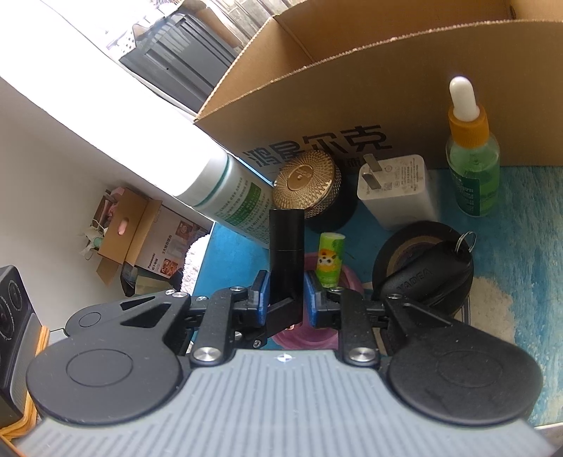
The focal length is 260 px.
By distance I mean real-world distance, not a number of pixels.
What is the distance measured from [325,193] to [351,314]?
0.117m

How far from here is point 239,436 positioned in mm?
33

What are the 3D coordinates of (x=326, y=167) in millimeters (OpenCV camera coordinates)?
(30, -37, 192)

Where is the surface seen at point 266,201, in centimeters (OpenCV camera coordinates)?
(-1.5, -1.3, 21.3)

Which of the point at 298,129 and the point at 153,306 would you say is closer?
the point at 153,306

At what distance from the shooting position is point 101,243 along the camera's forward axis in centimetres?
90.0

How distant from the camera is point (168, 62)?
88.0 cm

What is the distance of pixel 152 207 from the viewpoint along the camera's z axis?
3.122 feet

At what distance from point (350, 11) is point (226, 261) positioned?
1.112 feet

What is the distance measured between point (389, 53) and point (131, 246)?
41.97 inches

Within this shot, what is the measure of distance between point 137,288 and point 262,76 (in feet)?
3.629

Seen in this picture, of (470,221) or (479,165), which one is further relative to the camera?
(470,221)

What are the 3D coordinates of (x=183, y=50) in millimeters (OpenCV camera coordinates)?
(-444, -731, 917)

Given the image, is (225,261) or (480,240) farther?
(225,261)

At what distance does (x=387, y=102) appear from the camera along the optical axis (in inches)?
5.40

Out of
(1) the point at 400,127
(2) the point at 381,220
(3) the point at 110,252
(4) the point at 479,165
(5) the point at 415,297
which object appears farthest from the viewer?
(3) the point at 110,252

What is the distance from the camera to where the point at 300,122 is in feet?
0.607

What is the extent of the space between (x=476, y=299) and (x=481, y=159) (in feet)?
0.272

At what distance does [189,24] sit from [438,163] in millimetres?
1253

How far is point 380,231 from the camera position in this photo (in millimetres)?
190

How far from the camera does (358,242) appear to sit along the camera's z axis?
19.8 centimetres

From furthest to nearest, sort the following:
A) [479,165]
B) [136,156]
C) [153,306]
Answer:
[136,156] → [479,165] → [153,306]

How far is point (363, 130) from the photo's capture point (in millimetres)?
170
